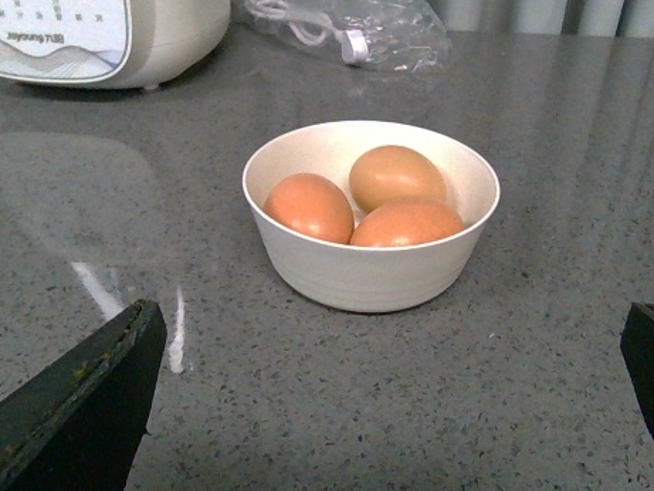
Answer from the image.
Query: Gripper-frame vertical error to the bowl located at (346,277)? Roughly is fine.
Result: The gripper should go 3 inches down.
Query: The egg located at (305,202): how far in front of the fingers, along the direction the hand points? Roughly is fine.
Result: Looks like 6 inches.
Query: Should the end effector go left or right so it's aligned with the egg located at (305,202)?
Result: Confirmed: left.
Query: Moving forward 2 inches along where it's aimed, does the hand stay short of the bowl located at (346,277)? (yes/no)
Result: Yes.
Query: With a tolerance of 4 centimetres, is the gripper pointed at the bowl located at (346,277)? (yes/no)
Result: No.
